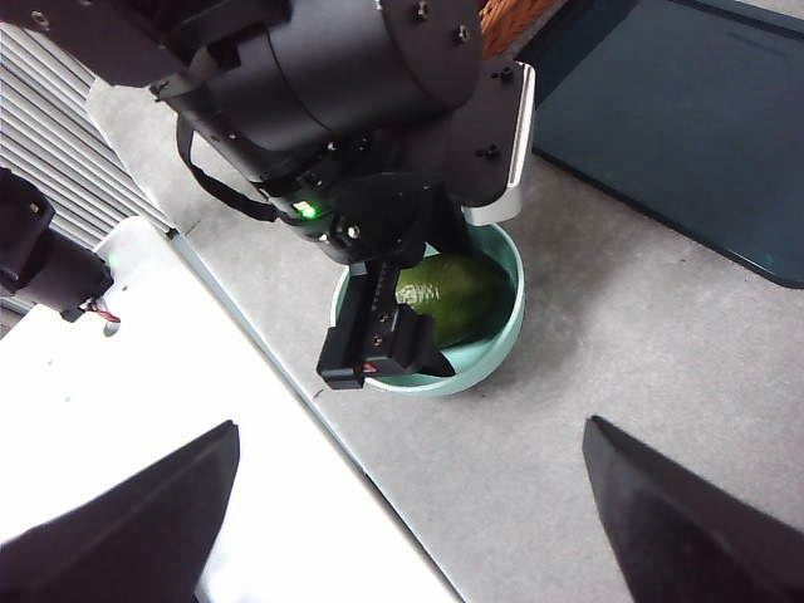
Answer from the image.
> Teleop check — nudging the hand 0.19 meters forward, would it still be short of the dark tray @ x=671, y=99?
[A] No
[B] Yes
B
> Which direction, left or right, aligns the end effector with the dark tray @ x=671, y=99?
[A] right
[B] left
A
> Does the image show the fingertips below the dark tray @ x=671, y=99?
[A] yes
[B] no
A
